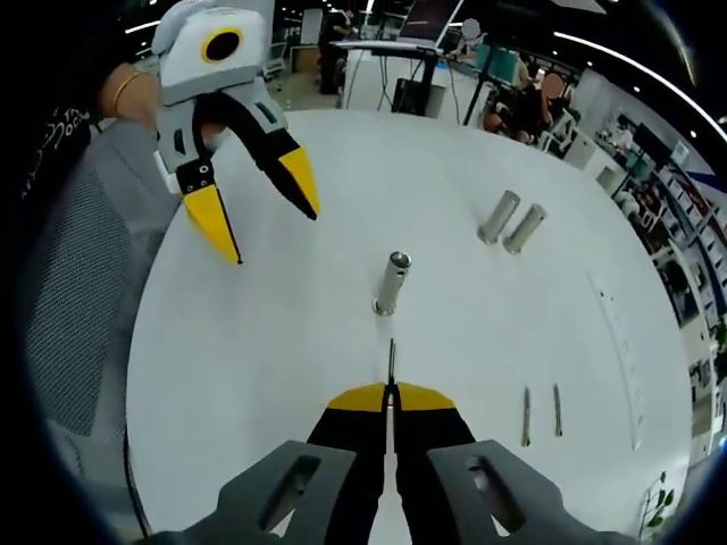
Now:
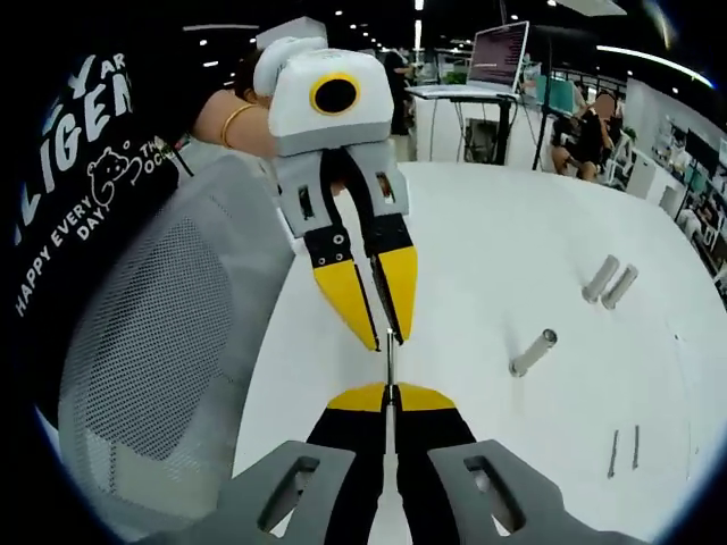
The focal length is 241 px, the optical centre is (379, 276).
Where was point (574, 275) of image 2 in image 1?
[470, 214]
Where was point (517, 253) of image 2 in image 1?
[401, 189]
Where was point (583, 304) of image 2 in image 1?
[478, 244]
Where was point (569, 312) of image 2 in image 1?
[458, 250]
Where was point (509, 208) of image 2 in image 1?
[405, 149]
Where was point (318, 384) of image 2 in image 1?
[181, 323]
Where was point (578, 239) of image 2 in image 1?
[482, 183]
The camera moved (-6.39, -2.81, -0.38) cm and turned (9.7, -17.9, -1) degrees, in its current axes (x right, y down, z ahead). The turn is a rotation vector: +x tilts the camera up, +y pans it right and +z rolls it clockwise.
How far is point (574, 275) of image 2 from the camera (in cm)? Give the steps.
In image 1: (470, 214)
Lens distortion: too large to triangulate
Depth: about 24.3 cm
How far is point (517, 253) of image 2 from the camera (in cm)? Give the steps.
In image 1: (401, 189)
Lens distortion: too large to triangulate
Depth: about 27.8 cm
